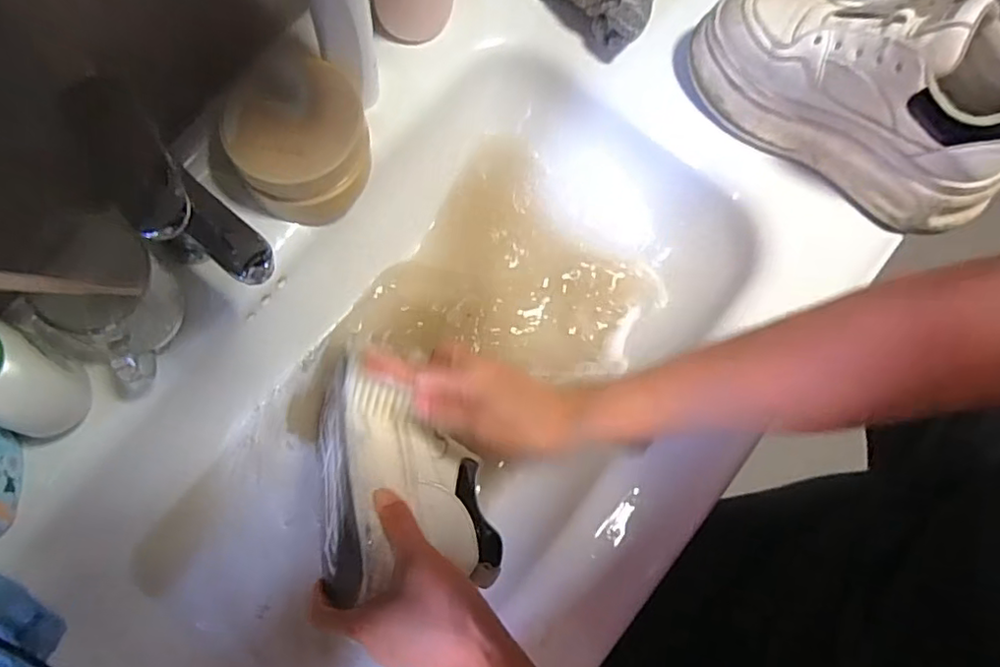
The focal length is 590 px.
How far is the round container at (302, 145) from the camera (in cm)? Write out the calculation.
Opposite edges: (293, 41), (293, 223)
Actual size ≈ 14.4 cm
Apparent size = 223 − 41 = 182 px
Depth = focal length × actual size ÷ apparent size = 590 × 14.4 ÷ 182 = 46.7 cm
